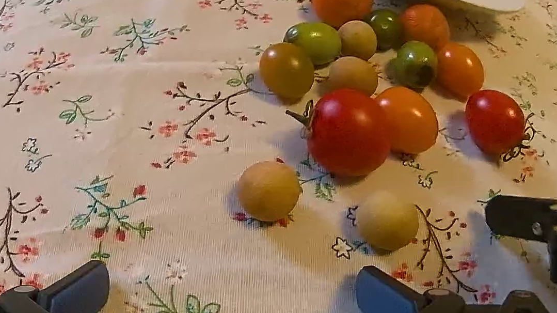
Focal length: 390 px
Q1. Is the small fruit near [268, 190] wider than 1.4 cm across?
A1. yes

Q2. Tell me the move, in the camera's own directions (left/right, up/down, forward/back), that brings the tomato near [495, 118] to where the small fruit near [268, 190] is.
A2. 12.7 cm to the left, 3.7 cm down, 1.8 cm back

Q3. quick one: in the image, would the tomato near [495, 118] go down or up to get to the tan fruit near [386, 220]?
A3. down

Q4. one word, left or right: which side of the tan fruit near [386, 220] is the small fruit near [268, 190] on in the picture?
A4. left

